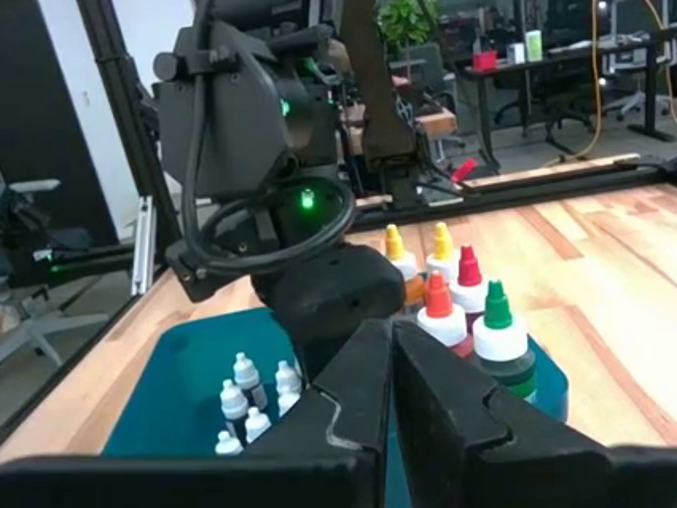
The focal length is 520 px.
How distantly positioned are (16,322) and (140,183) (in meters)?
2.00

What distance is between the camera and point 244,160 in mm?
238

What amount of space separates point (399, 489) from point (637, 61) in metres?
4.95

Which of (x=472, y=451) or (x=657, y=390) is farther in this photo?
(x=657, y=390)

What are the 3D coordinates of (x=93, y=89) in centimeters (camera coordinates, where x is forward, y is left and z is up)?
(283.1, 132.8, 88.8)

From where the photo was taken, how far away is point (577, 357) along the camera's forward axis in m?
0.39

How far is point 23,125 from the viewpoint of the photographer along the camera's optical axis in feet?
8.12

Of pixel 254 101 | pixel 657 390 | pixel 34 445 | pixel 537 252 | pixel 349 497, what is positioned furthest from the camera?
pixel 537 252

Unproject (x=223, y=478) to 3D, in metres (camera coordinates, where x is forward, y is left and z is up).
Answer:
(0.034, 0.007, -0.015)

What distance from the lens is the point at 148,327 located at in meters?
0.59

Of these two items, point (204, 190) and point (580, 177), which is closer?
point (204, 190)

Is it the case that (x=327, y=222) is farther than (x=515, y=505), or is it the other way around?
(x=327, y=222)

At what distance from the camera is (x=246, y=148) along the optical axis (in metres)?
0.24

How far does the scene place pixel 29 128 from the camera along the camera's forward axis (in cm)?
249.3

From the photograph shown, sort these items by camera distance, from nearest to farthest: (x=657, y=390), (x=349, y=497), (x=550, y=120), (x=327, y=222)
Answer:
1. (x=349, y=497)
2. (x=327, y=222)
3. (x=657, y=390)
4. (x=550, y=120)

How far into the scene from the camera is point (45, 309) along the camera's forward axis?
247.9cm

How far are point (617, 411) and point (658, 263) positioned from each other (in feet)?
0.80

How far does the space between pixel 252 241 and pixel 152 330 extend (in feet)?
1.11

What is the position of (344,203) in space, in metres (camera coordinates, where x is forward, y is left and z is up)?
(0.298, -0.004, 0.029)

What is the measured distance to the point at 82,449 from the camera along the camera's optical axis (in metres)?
0.40

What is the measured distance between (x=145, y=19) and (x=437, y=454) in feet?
11.89

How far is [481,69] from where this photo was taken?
388.1 centimetres

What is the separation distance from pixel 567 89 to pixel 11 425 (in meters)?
4.59
